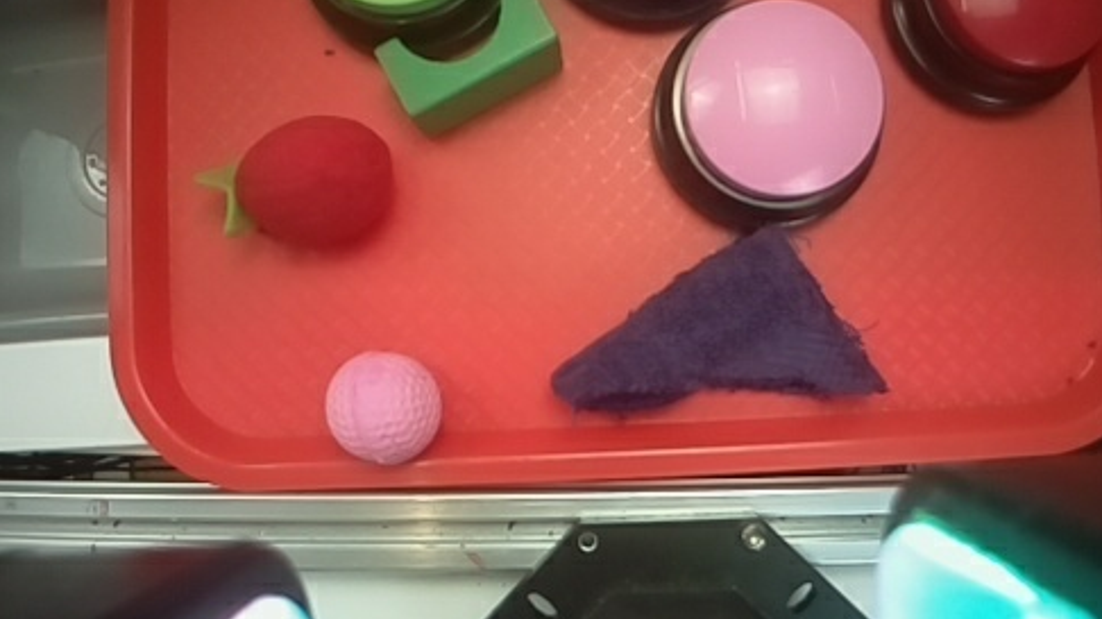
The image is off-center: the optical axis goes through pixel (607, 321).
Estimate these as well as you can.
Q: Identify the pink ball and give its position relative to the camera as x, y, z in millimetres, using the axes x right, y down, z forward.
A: (-77, 29, 258)
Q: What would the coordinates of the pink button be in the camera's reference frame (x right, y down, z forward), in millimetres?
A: (61, -77, 264)
